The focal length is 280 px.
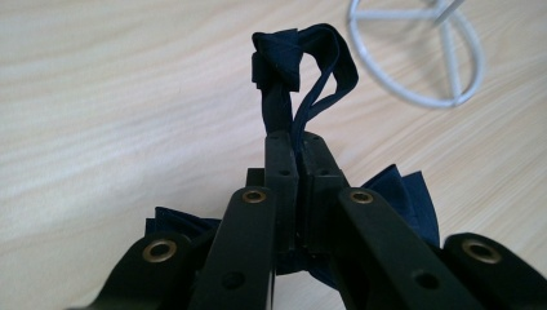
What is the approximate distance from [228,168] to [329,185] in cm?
9.9

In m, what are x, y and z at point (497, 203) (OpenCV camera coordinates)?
(0.177, 0.038, 0.220)

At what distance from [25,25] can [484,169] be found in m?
0.341

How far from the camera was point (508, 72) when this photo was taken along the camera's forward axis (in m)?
0.278

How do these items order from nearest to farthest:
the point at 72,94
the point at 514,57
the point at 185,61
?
the point at 72,94 → the point at 185,61 → the point at 514,57

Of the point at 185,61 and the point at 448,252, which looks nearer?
the point at 448,252

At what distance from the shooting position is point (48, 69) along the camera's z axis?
6.45 inches

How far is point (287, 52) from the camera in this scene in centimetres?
11.2

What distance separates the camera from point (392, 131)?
0.215 metres

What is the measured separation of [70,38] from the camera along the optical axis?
6.82 inches

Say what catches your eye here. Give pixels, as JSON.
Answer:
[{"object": "dark cloth", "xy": [303, 58]}]

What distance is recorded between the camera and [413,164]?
21.0cm

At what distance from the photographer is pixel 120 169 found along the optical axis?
15.7 cm

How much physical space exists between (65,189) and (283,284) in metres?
0.129

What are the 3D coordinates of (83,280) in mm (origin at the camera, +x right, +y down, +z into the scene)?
(-94, 62, 137)

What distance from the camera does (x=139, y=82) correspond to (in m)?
0.176

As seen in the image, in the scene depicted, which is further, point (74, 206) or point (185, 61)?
point (185, 61)

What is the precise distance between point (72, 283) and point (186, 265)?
0.382 feet
